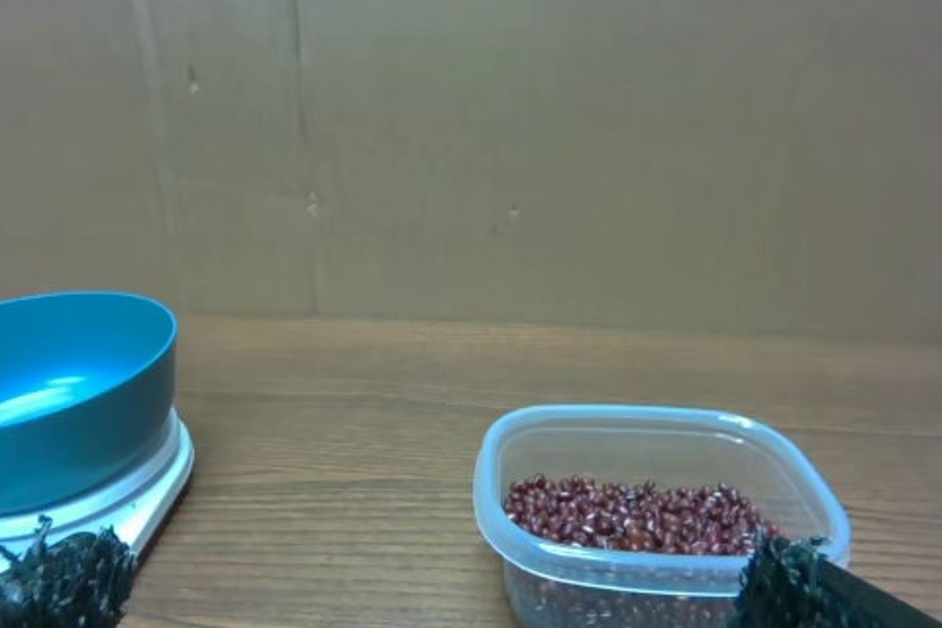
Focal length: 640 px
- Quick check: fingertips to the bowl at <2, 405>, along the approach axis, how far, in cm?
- around 27.1 cm
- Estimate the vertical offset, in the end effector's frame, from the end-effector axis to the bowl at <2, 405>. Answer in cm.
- 13.6 cm down
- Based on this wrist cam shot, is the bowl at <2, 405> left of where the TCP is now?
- yes
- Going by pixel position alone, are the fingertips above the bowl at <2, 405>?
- no
